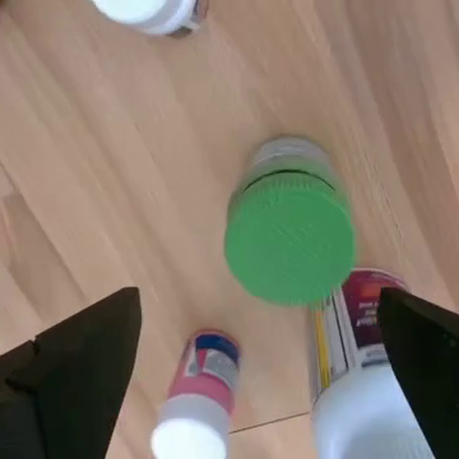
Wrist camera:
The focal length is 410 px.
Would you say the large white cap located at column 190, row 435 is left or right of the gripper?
Left.

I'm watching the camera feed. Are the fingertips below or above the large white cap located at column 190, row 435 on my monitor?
Above.

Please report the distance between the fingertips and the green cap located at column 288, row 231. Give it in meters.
About 0.034 meters.

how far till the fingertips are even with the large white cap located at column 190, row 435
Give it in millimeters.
About 57 millimeters.

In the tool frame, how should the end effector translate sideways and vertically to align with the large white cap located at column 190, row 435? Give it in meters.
0.028 meters left / 0.107 meters down.

